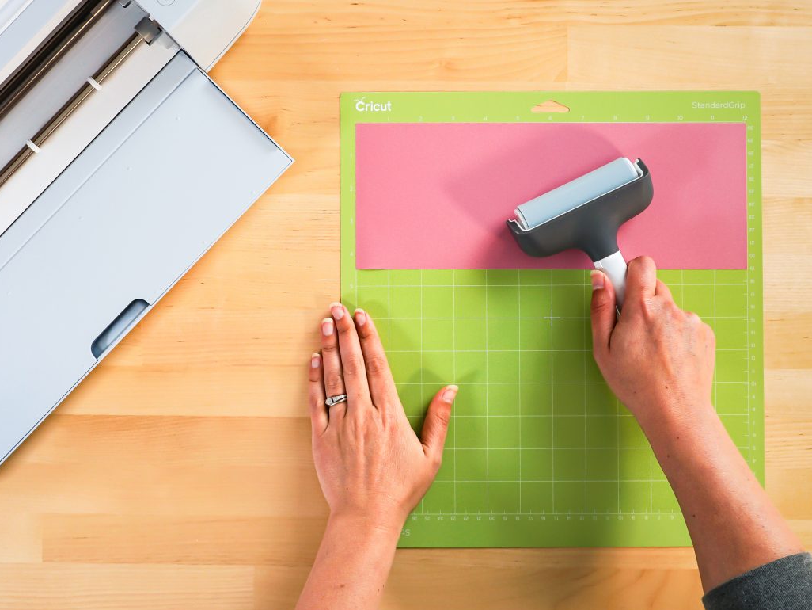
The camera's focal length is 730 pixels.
What's the span of the pink paper sheet located at x=529, y=161 along its longest direction (centimetres)?

About 30.4 cm

How far does the brayer located at x=587, y=217 lie from the point of view of this shot (centimetres)?

About 53.5 cm

need width of the green cutting mat located at x=544, y=358
(in centimetres)

About 35.7 cm

For a 20 cm opening, is the brayer located at x=587, y=217 narrow enough? True or false?

True

how far is the brayer located at x=587, y=217 from the pink paper sheet located at x=529, y=161 in real life
(in centimetres)

About 7.0 cm

